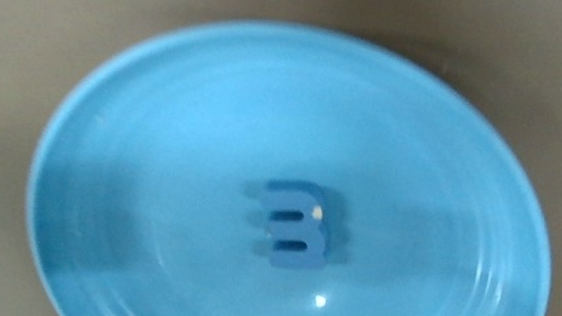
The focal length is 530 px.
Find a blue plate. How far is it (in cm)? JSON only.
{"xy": [146, 204], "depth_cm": 21.5}
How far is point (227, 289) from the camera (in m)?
0.231
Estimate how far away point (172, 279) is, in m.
0.231
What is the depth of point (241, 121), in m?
0.193
